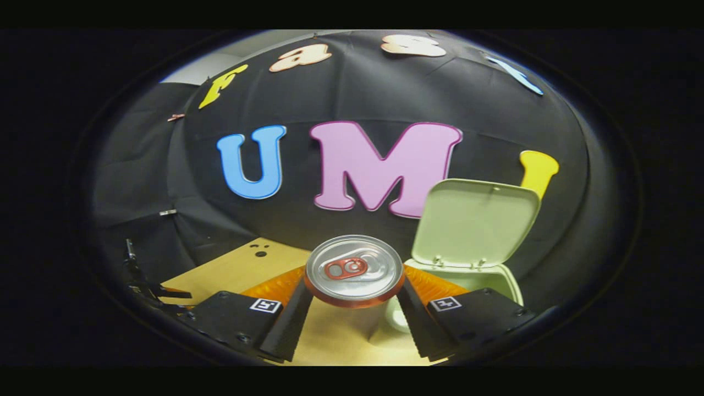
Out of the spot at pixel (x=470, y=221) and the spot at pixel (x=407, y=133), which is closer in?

That's the spot at pixel (x=470, y=221).

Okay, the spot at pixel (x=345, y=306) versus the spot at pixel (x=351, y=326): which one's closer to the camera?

The spot at pixel (x=345, y=306) sits closer.

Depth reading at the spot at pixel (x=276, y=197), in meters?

The depth is 0.553m.

